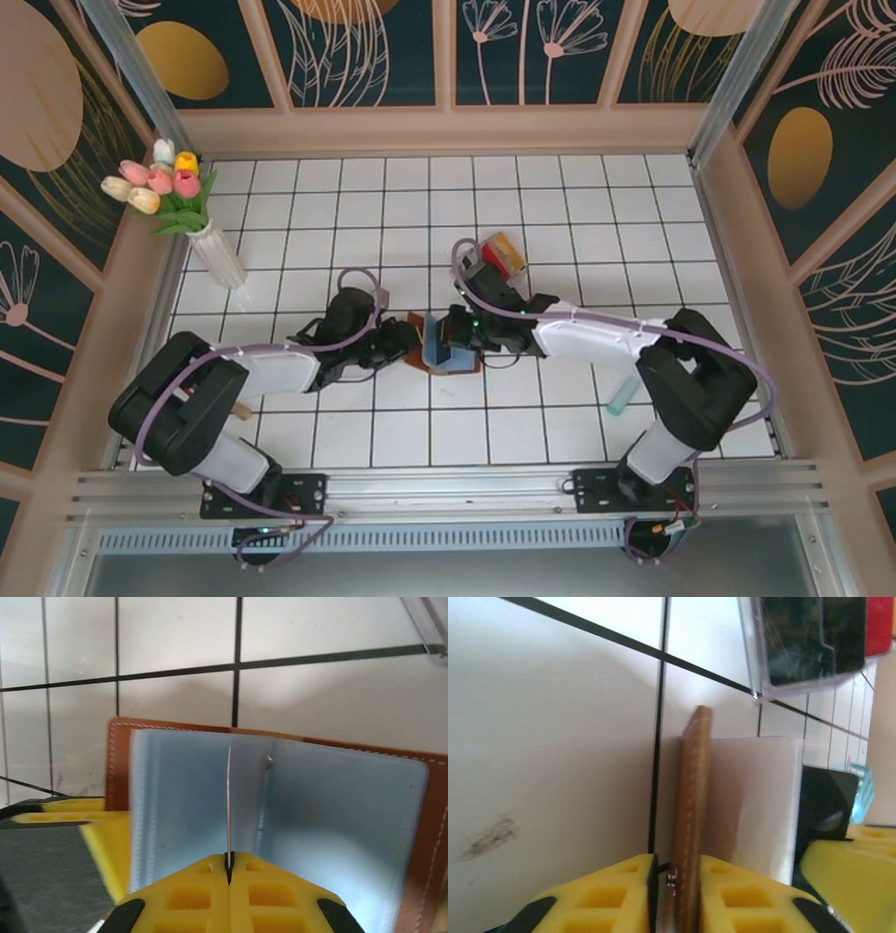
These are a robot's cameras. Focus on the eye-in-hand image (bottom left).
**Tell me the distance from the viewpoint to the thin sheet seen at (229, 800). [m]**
About 0.116 m

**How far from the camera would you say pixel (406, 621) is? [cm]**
About 10.7 cm

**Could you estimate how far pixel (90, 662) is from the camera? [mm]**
About 215 mm

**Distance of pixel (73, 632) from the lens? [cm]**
About 22.4 cm

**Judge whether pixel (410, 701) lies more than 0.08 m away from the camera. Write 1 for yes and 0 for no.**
1

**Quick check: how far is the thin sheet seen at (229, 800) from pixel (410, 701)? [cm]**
About 8.3 cm

